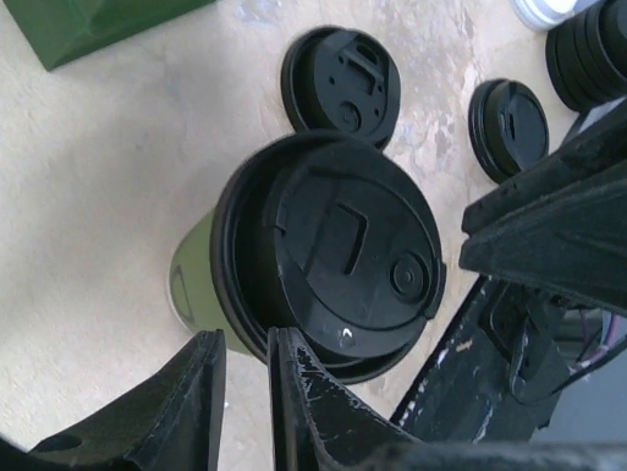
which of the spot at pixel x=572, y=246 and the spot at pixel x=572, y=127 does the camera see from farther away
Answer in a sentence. Of the spot at pixel x=572, y=246 and the spot at pixel x=572, y=127, the more distant from the viewpoint is the spot at pixel x=572, y=127.
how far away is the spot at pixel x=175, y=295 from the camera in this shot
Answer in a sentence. The range from the camera to the spot at pixel x=175, y=295 is 0.253 meters.
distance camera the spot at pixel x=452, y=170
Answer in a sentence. The spot at pixel x=452, y=170 lies at roughly 0.406 meters from the camera.
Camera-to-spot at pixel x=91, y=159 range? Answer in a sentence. The spot at pixel x=91, y=159 has a depth from the camera of 0.244 meters.
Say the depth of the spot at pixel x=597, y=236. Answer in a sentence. Measured from the camera, the spot at pixel x=597, y=236 is 0.182 meters away.
